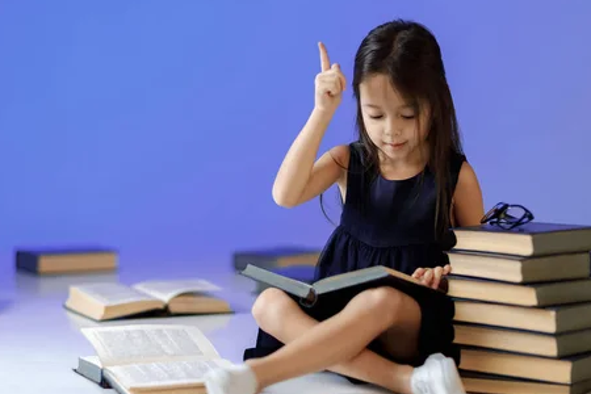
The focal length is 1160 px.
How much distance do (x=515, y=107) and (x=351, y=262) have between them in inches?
130

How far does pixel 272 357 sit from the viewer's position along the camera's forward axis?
98.0 inches

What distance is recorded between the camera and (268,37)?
6535 millimetres

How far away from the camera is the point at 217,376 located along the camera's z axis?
2.38 meters

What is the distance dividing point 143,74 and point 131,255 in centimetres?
139

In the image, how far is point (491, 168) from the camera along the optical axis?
6.07 metres

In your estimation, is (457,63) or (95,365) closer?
(95,365)

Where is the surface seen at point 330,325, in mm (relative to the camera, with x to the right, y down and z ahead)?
(78, 286, 2588)

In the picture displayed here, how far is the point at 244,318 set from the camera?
3.78m

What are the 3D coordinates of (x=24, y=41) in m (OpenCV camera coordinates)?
(-1.46, -0.84, 6.20)

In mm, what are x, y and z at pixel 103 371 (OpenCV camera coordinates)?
(-453, 410, 2714)

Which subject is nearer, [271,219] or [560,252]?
[560,252]

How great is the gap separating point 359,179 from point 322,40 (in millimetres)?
3551

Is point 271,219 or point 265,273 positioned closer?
point 265,273

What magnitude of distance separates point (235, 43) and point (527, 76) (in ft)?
5.33

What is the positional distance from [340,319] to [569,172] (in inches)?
140

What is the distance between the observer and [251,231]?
20.5 feet

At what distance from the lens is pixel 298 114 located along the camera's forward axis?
6530mm

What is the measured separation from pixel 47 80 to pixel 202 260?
1.63 meters

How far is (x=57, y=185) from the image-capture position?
20.3ft

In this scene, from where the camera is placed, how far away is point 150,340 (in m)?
2.86
